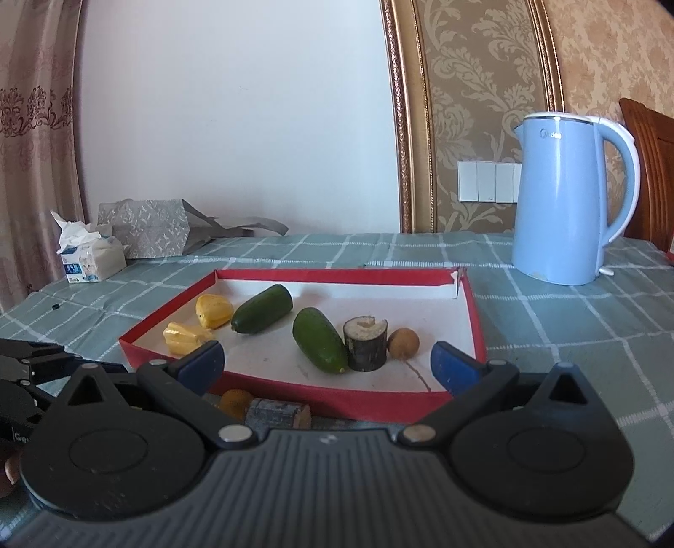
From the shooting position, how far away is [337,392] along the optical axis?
0.18 meters

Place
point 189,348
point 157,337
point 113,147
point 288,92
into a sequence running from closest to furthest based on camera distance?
point 189,348 < point 157,337 < point 288,92 < point 113,147

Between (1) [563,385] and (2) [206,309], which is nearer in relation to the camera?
(1) [563,385]

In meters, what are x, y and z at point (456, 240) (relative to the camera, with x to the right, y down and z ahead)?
(0.242, -0.049, 0.551)

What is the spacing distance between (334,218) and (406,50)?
46.5cm

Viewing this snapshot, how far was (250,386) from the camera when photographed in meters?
0.20

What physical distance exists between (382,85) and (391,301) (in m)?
0.59

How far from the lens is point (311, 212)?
2.735ft

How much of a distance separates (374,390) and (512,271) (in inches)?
12.18

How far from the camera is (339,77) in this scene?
69.3cm

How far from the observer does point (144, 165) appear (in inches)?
35.93

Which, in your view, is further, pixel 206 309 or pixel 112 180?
pixel 112 180

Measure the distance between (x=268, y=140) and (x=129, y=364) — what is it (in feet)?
2.27

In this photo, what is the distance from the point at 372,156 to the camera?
746 millimetres

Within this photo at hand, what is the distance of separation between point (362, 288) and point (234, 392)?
0.666ft

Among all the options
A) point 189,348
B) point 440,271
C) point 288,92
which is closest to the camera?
point 189,348

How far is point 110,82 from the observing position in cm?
83.5

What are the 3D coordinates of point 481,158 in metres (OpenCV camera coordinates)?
(0.338, -0.237, 0.598)

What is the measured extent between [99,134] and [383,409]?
1.34 meters

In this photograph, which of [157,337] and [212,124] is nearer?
[157,337]

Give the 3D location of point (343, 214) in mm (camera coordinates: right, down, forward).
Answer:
(45, -136, 814)

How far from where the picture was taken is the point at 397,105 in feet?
1.95

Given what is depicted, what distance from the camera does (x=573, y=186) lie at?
0.31 meters
